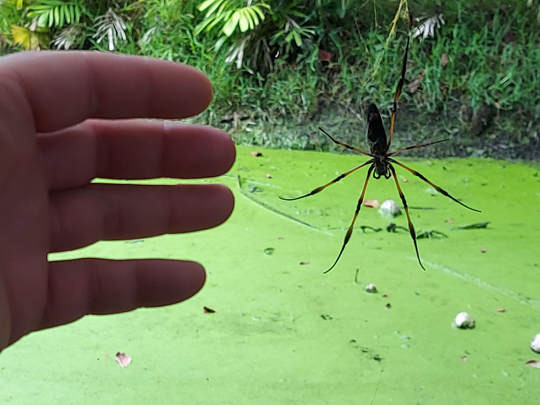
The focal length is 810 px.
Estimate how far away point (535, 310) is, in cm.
40.1
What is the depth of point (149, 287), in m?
0.298
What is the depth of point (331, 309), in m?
0.404
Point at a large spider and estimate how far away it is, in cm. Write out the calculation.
Position in the image: (381, 161)
Opposite edges: (330, 270), (409, 36)
Size in the image = √((409 - 330)² + (270 - 36)²) = 247 px
Actual size ≈ 10.0 cm
Distance from the camera = focal length · actual size / size in the image = 810 · 10.0 / 247 = 32.8 cm
